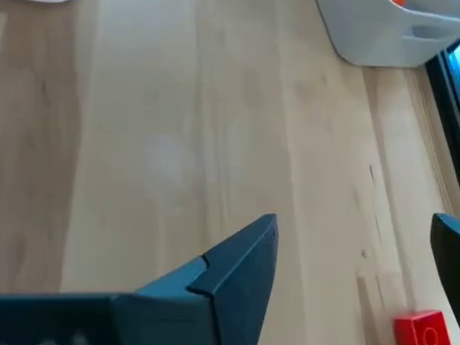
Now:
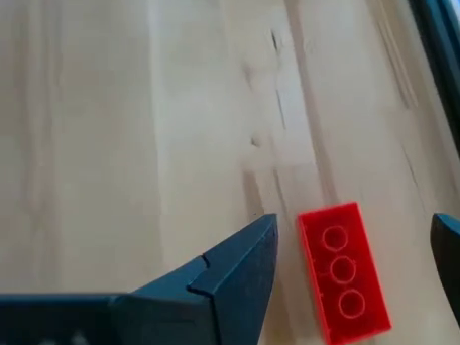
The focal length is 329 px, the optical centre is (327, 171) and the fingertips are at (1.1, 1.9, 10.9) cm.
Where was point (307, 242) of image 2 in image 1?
[416, 341]
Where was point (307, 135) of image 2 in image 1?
[395, 249]
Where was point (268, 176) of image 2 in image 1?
[373, 281]
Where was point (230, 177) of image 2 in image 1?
[349, 282]
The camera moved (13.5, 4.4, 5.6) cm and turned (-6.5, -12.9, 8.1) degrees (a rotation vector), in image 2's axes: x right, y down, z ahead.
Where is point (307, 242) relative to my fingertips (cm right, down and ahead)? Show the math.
Same point in image 1: (416, 341)
Lens distortion: small
With the camera's turn undone = (416, 341) rotated by (6.5, 12.9, -8.1) degrees = (518, 290)
Disparity in x = 518 − 307 = 211 px
Pixels from centre = 518 − 327 = 191 px
Depth = (focal length × move right − pixels from centre × move ahead) ÷ disparity = (329 × 13.5 − 191 × 5.6) ÷ 211 = (4441.5 − 1069.6) ÷ 211 = 3371.9 ÷ 211 = 16.0 cm
Right of the camera = (x − centre x) × depth ÷ focal length = (307 − 327) × 16.0 ÷ 329 = -1.0 cm
Down from the camera = (y − centre y) × depth ÷ focal length = (242 − 171) × 16.0 ÷ 329 = 3.5 cm
From the fingertips = (right, down, depth) − fingertips = (-1.0, 3.5, 16.0) − (1.1, 1.9, 10.9) = (-2.1, 1.6, 5.1) cm
Would the fingertips close on that exact spot? no
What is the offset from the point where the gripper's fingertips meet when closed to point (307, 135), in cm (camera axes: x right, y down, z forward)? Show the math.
Same point in image 1: (395, 249)
Lens distortion: small
With the camera's turn undone = (395, 249) rotated by (6.5, 12.9, -8.1) degrees = (484, 199)
Disparity in x = 484 − 307 = 177 px
Pixels from centre = 484 − 327 = 157 px
Depth = (focal length × move right − pixels from centre × move ahead) ÷ disparity = (329 × 13.5 − 157 × 5.6) ÷ 177 = (4441.5 − 879.2) ÷ 177 = 3562.3 ÷ 177 = 20.1 cm
Right of the camera = (x − centre x) × depth ÷ focal length = (307 − 327) × 20.1 ÷ 329 = -1.2 cm
Down from the camera = (y − centre y) × depth ÷ focal length = (135 − 171) × 20.1 ÷ 329 = -2.2 cm
From the fingertips = (right, down, depth) − fingertips = (-1.2, -2.2, 20.1) − (1.1, 1.9, 10.9) = (-2.3, -4.1, 9.2) cm
Would the fingertips close on that exact spot? no
